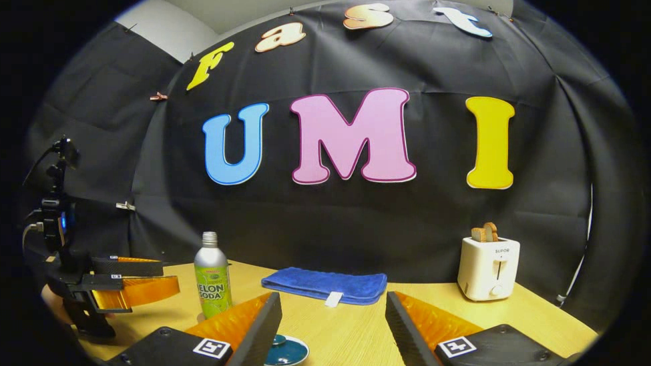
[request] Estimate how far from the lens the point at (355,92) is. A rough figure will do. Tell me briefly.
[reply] 63cm.
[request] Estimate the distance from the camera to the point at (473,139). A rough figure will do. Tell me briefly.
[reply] The point at (473,139) sits about 48cm away.
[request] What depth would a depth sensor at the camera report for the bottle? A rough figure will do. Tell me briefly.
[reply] About 30cm.
